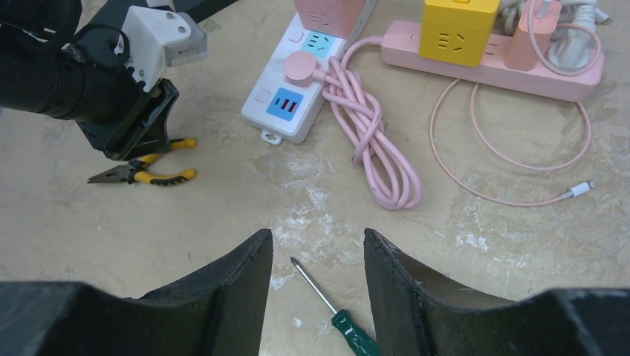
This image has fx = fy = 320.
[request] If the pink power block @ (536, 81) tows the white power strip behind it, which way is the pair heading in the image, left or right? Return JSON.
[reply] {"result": "right"}
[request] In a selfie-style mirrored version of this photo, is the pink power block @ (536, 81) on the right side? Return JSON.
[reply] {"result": "no"}
